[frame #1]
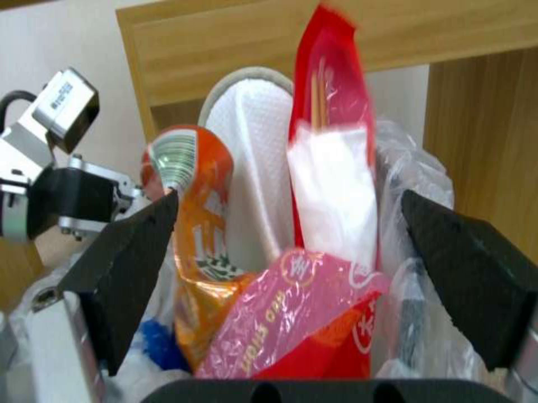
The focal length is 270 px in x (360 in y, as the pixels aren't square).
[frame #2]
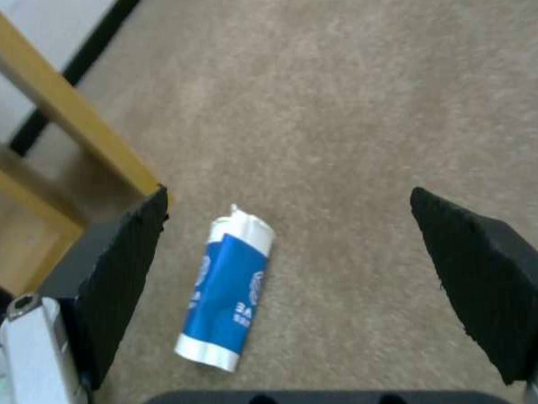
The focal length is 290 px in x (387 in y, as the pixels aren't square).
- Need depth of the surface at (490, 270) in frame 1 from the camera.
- 8.0 cm
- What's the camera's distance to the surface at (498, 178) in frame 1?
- 47.6 cm
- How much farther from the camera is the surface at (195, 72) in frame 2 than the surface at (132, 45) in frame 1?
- 28.9 cm
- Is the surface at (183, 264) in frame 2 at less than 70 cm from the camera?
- yes
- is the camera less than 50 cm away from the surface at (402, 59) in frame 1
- yes
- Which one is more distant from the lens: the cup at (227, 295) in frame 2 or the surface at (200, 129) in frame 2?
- the surface at (200, 129) in frame 2
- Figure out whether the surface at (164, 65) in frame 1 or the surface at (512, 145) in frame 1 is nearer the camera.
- the surface at (164, 65) in frame 1
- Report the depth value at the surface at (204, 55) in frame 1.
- 32.0 cm
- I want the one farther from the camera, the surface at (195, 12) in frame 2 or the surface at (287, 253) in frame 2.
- the surface at (195, 12) in frame 2
